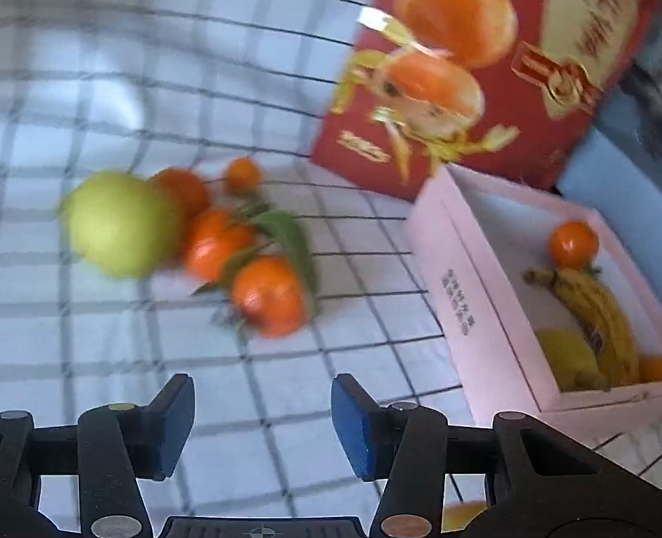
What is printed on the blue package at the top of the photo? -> The package is red, with orange fruit printed on it.
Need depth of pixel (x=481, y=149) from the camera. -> 0.388 m.
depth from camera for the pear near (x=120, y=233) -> 0.231 m.
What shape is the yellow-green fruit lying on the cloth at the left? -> It is roughly round.
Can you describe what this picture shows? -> A gripper faces a white cloth with dark grid lines, where several fruits lie near a pink box holding more fruit and a red package with orange fruit printed on it.
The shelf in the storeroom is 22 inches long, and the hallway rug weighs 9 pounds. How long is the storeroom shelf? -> The storeroom shelf is 22 inches long.
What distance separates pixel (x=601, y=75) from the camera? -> 0.365 m.
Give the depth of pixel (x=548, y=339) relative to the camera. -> 0.278 m.
